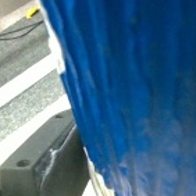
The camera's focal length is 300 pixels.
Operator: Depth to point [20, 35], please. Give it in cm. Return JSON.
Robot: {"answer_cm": 175.7}
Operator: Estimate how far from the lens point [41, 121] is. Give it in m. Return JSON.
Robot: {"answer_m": 0.566}
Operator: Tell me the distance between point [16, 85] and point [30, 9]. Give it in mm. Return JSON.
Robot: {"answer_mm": 581}
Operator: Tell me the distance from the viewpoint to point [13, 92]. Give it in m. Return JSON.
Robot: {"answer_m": 1.503}
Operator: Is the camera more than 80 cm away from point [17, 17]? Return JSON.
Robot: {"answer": true}
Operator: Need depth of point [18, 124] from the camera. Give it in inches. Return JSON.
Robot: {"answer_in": 54.6}
